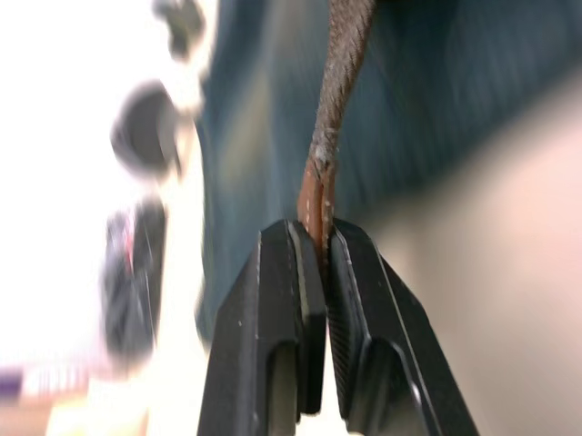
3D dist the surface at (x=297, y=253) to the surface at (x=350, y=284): 1.2cm.
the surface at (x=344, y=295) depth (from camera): 6.6cm.
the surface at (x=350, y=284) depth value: 6.5cm.
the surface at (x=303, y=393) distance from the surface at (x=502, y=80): 10.4cm.
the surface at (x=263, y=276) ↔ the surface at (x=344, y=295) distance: 1.5cm.
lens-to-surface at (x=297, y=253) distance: 7.1cm.
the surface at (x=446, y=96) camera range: 11.5cm.
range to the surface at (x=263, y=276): 6.5cm.
